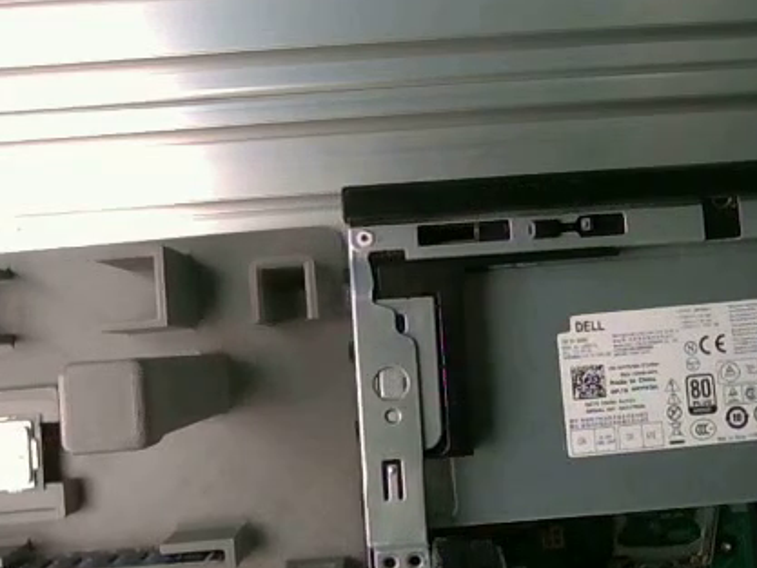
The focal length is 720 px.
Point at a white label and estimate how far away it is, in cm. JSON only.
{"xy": [685, 376], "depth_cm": 21.7}
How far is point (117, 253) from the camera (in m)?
0.33
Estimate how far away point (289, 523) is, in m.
0.36
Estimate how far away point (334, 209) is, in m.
0.38
